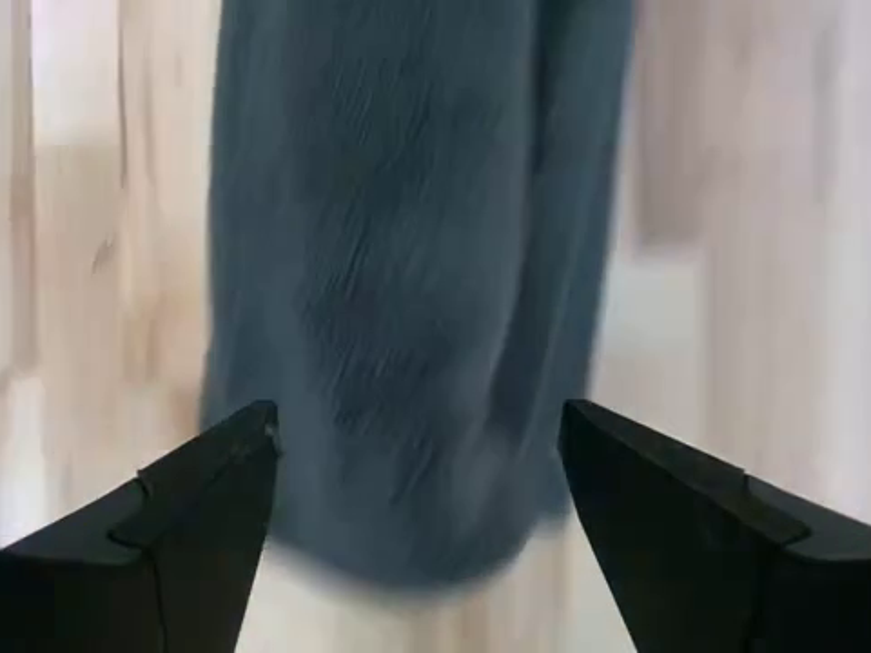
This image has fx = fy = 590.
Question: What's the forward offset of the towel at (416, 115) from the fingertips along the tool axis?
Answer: About 13.2 cm, forward only.

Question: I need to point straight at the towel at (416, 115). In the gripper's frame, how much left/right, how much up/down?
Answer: The gripper should go 0.6 cm right and 5.3 cm up.

